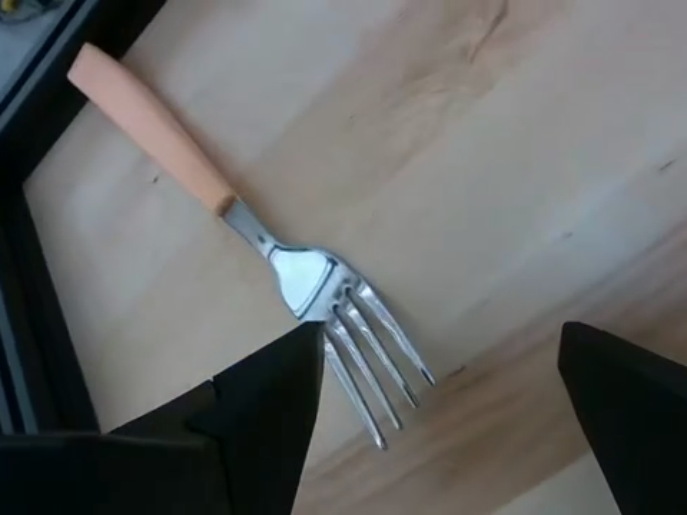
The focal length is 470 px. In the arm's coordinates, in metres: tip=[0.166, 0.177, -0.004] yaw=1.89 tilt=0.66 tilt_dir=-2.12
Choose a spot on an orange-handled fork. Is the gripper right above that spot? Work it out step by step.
Orange-handled fork: at (256, 243)
Spot straight below the gripper: (456, 341)
Error right in the image ≈ -0.064 m
Error up in the image ≈ 0.031 m
Image right, in the arm's axes = (cos(yaw), sin(yaw)) = (cos(1.89), sin(1.89)) = (-0.314, 0.949)
Image up, in the arm's axes = (-sin(yaw), cos(yaw)) = (-0.949, -0.314)
Move = error right * image right + error up * image up = -0.064 * (-0.314, 0.949) + 0.031 * (-0.949, -0.314) = (-0.009, -0.070) m
Target = tip + move = (0.166, 0.177) + (-0.009, -0.070) = (0.157, 0.107) m
Distance to move = sqrt((-0.009)^2 + (-0.070)^2) = 0.071 m
Lined up (within 0.02 m)? 0.071 >= 0.02, so no
